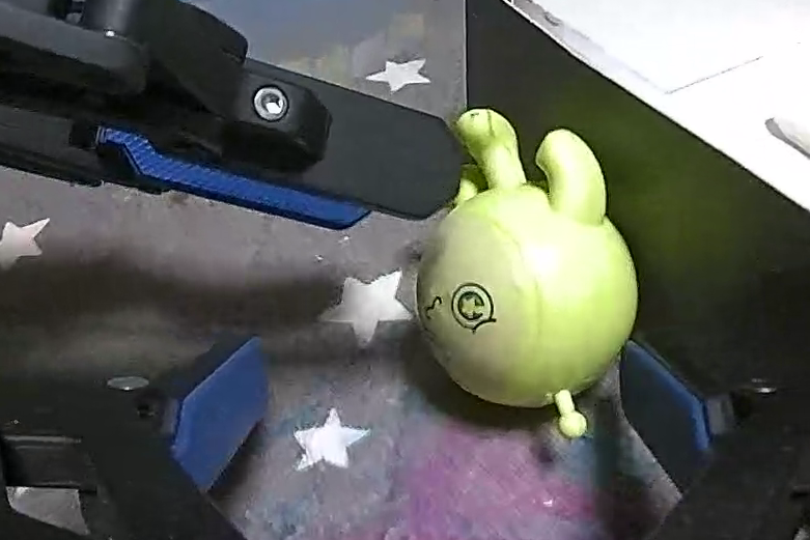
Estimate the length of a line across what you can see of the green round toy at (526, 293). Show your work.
Actual size ≈ 6.0 cm
Opposite edges: (499, 403), (568, 131)
Size in pixels = √((568 - 499)² + (403 - 131)²) = 281 px
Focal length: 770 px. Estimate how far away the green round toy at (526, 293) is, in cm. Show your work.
Distance from the camera = focal length · actual size / size in pixels = 770 · 6.0 / 281 = 16.4 cm
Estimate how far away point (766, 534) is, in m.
0.061
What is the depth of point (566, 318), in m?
0.150
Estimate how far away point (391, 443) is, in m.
0.176
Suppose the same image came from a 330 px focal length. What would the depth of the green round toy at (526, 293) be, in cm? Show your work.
Distance from the camera = focal length · actual size / size in pixels = 330 · 6.0 / 281 = 7.0 cm
